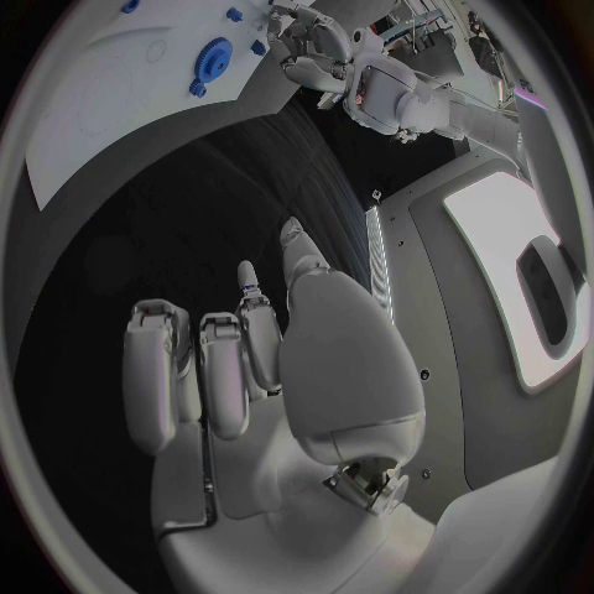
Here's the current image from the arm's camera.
The surface at [239, 191] lies at roughly 70 centimeters from the camera.
From the camera's viewpoint, the closer of the surface at [335, 236] and the surface at [317, 232] is the surface at [317, 232].
The camera is separated from the surface at [343, 137] by 203 centimeters.
The z-distance from the camera to the surface at [430, 345] is 112 centimeters.
The range from the camera to the surface at [386, 170] is 217 centimeters.
The distance between the lens and the surface at [421, 331] is 124 centimeters.
